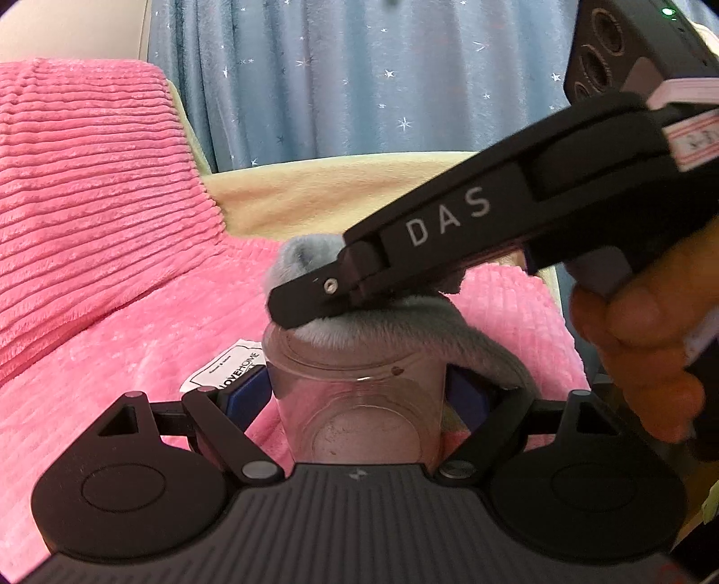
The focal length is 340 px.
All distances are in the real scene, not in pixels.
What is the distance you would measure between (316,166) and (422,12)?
47.0 cm

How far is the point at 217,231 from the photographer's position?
26.79 inches

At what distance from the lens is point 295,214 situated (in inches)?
26.73

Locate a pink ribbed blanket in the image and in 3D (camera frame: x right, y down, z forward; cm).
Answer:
(90, 202), at (-43.4, -14.4, 39.2)

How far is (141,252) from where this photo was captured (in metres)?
0.484

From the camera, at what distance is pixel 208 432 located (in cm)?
7.0

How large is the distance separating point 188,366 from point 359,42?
2.563ft

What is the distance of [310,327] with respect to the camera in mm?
95

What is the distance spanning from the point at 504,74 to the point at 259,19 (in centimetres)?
62.9

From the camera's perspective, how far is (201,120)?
0.723 meters

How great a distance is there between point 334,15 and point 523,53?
1.477ft

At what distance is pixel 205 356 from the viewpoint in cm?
31.2

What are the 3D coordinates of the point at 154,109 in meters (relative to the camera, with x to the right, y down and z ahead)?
(-0.440, -0.388, 0.535)

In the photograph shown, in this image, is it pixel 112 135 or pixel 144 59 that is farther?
pixel 144 59

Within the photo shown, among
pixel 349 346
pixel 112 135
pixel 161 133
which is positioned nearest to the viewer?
pixel 349 346

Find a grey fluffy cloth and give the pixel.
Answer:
[404,324]

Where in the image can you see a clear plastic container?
(359, 404)

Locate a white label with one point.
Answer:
(234, 368)

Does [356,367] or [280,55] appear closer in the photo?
[356,367]

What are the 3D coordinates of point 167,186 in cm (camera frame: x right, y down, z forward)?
(-39.0, -21.2, 57.0)

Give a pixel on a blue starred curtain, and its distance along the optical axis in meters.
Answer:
(359,76), 0.683 meters

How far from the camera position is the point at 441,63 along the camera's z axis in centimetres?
61.8
